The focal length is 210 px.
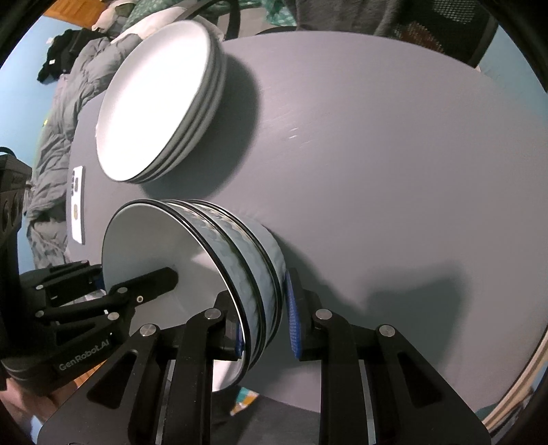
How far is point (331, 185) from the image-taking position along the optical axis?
5.29 inches

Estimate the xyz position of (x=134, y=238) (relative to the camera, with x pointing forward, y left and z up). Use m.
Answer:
(0.110, 0.079, -0.010)

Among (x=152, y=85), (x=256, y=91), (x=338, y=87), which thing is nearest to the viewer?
(x=338, y=87)

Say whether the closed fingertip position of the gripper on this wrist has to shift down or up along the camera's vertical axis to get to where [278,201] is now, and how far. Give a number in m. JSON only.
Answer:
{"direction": "up", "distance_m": 0.051}

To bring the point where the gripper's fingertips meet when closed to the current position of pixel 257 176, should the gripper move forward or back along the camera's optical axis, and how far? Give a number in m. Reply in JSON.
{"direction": "forward", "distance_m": 0.023}

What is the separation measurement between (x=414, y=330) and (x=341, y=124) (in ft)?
0.53

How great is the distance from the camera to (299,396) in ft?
0.50

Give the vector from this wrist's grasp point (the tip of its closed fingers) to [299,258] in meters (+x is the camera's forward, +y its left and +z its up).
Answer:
(0.016, -0.023, 0.010)

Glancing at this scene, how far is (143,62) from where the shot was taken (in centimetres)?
15.1

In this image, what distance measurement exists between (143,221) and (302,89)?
141 mm

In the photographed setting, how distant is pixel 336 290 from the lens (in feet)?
0.45

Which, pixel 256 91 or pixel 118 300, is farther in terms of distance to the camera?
pixel 256 91

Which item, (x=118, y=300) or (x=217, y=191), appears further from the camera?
(x=217, y=191)

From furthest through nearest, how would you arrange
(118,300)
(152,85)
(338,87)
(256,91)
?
(152,85), (256,91), (338,87), (118,300)

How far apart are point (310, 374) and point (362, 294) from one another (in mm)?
90

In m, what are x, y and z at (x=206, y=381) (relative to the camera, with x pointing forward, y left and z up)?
(0.047, 0.017, -0.046)

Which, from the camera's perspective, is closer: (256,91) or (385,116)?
(385,116)

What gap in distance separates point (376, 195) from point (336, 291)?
0.07 meters

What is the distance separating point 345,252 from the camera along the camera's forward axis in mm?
134

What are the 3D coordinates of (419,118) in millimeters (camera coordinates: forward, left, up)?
(106, -108, 72)

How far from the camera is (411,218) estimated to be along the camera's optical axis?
0.381 feet

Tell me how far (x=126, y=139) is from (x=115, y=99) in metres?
0.06

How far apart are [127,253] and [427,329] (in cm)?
22.1

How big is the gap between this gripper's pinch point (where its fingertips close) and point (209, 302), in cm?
5.3

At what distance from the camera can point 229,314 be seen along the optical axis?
7.8cm

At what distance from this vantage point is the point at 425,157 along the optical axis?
10.8 cm

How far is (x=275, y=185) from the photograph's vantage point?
0.15 m
